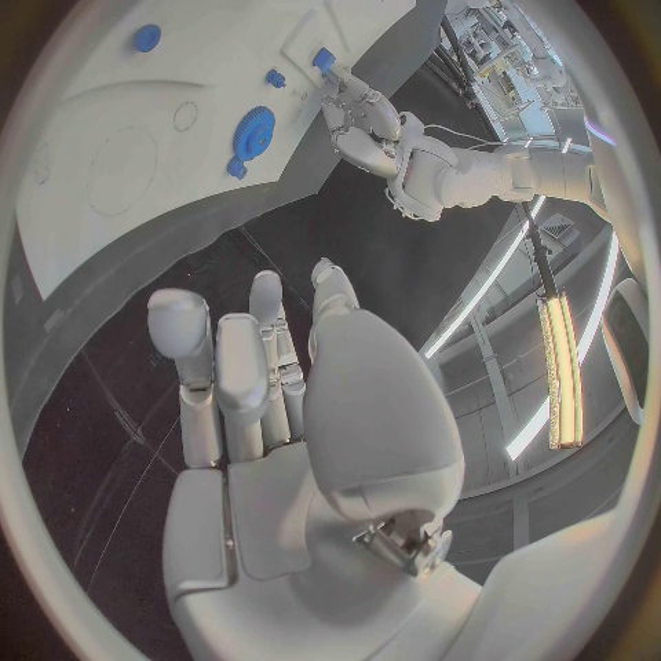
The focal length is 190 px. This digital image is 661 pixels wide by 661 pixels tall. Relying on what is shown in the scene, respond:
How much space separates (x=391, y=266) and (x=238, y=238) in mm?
778

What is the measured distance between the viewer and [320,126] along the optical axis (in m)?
0.300

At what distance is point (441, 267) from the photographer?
83.5 cm

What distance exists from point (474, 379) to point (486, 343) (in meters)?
0.499

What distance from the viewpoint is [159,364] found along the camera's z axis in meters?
0.510

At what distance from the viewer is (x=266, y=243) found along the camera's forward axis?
34.78 inches

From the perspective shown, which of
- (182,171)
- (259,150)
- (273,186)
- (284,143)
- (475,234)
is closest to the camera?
(182,171)

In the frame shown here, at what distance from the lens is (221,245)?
2.511ft

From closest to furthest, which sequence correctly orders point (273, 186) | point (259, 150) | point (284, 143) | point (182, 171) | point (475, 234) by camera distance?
point (182, 171)
point (259, 150)
point (284, 143)
point (273, 186)
point (475, 234)

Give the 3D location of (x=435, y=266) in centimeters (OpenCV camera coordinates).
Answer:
(57.2, -26.1, 83.8)

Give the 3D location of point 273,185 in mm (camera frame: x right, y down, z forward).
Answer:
(-112, -252, 350)

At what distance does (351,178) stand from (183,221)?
0.724m

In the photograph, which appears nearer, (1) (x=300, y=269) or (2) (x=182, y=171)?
(2) (x=182, y=171)

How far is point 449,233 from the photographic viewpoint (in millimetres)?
744

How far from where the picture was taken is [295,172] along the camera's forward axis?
1.297 feet

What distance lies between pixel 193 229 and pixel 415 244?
0.888 m

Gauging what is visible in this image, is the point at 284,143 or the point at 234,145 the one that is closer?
the point at 234,145

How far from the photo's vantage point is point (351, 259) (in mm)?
887

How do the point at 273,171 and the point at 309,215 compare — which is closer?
the point at 273,171

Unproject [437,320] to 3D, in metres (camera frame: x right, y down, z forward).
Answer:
(0.668, -0.045, 0.987)

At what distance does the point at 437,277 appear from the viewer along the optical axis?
0.864 meters

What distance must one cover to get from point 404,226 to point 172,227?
2.858ft

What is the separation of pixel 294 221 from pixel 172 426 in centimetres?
86.2
